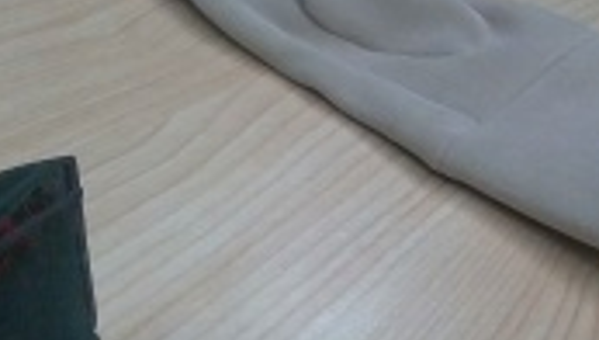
> Tell me if the tan glove at 417,60 is beyond 0.4 m from the camera.
no
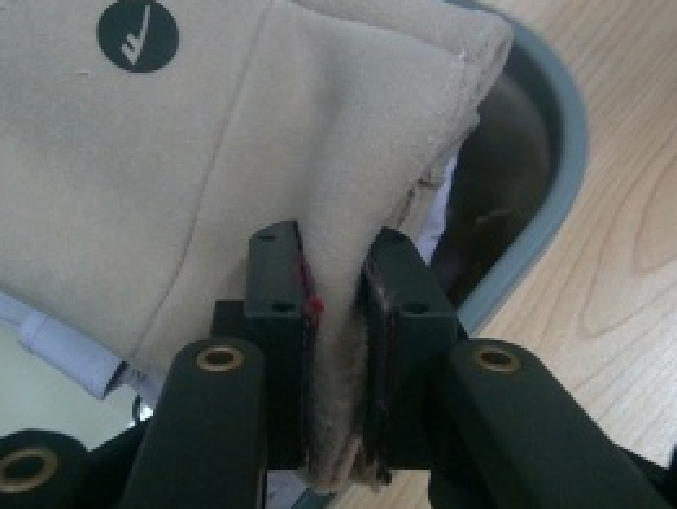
> Tell me if the round dark logo at 136,32 is beyond 0.2 m from the camera.
no
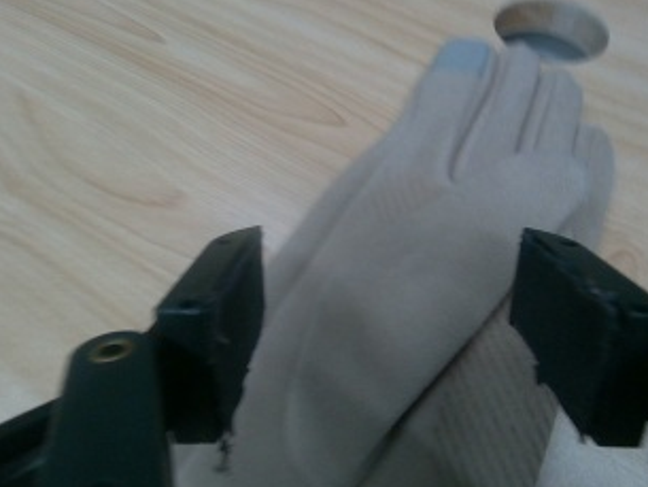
> Tell me if the beige glove at 425,275 is beyond 0.07 m from the camera.
yes
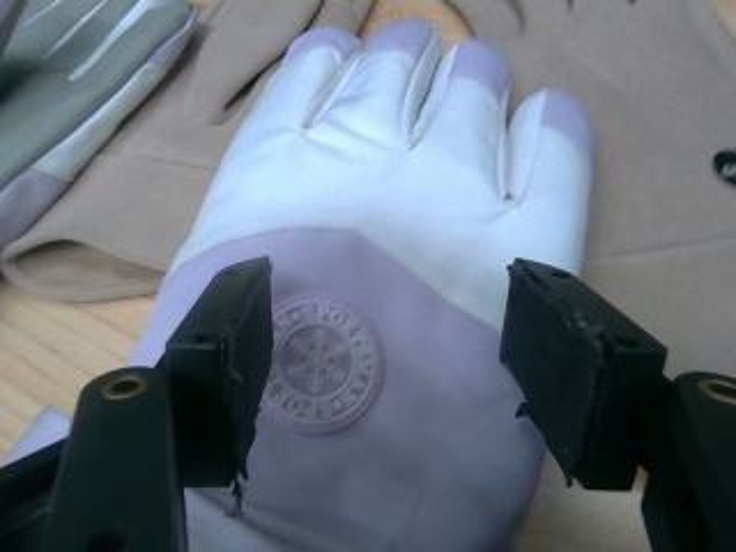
> Tell me if the spot at 451,500 is beyond 0.06 m from the camera.
yes
